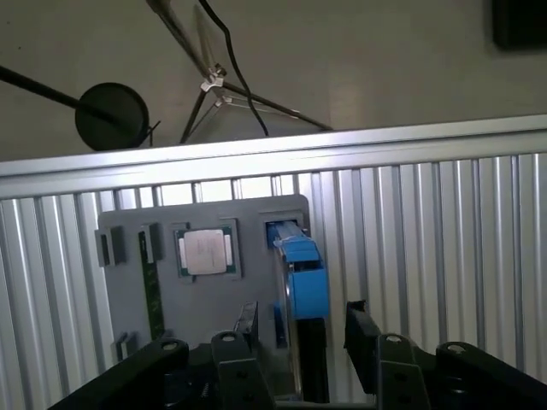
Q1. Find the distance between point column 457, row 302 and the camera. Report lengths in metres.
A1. 0.344

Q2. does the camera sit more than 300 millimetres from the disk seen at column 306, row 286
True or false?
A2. false

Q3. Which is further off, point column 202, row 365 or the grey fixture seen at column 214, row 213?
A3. grey fixture seen at column 214, row 213

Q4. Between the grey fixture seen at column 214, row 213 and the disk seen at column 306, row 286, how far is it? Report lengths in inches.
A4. 6.8

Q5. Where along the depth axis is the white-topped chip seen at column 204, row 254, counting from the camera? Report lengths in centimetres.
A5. 31.8

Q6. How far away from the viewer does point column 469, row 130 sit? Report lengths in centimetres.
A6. 34.1

